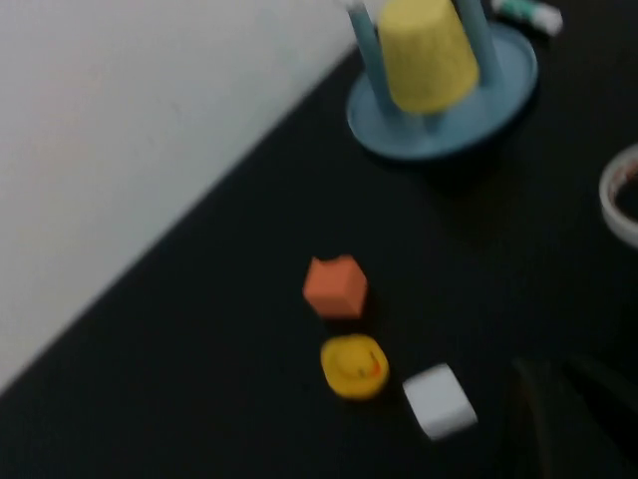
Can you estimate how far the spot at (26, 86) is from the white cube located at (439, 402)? They're about 43.8 centimeters apart.
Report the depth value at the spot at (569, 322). Its depth is about 42.6 centimeters.
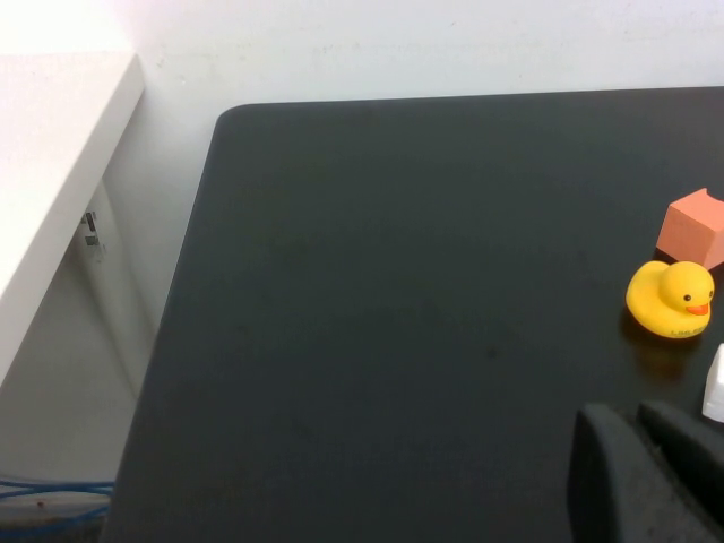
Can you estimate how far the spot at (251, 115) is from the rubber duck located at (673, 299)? They're about 40.9 centimeters apart.
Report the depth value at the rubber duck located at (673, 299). Its depth is about 40.6 centimeters.
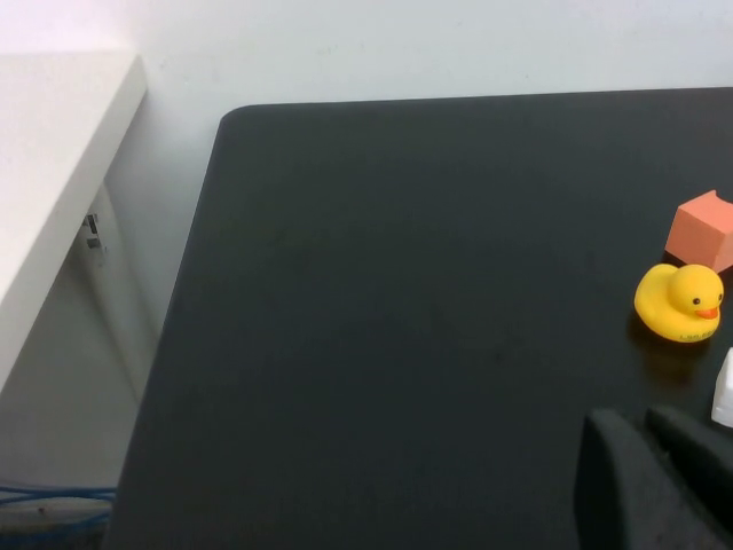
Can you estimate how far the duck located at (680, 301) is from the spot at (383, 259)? They're about 19.0 centimeters apart.
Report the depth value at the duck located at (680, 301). Its depth is about 40.7 centimeters.
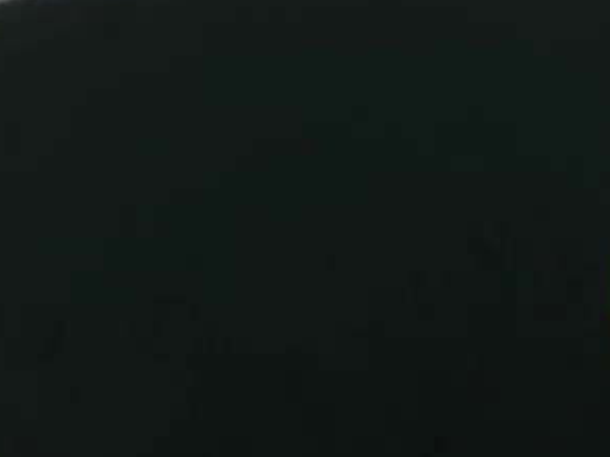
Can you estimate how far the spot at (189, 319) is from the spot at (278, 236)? They're about 5.3 centimeters apart.
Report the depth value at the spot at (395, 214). Its depth is about 51.8 centimeters.
